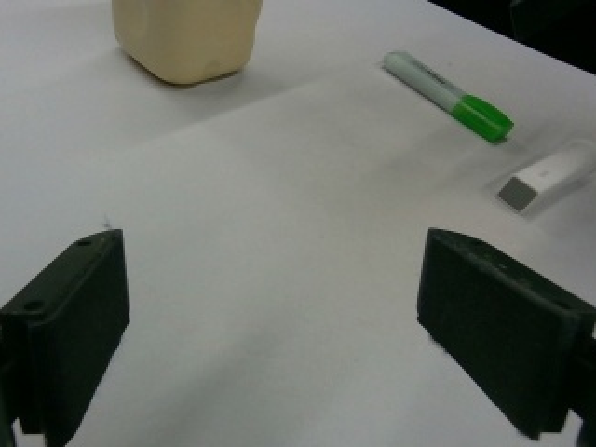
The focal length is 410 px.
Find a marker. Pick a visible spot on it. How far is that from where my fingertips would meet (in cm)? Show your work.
Where the fingertips would meet: at (276, 250), depth ≈ 11.4 cm
Marker: at (475, 114), depth ≈ 30.9 cm
Ahead = object depth - fingertip depth = 30.9 - 11.4 = 19.5 cm
Right of the fingertips ≈ 17.0 cm
Down from the fingertips ≈ -9.2 cm
Distance = √(ahead² + right² + down²) = √(19.5² + 17.0² + (-9.2)²) = 27.5 cm
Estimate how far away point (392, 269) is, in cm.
20.3
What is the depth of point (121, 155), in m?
0.227
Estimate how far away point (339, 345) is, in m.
0.169
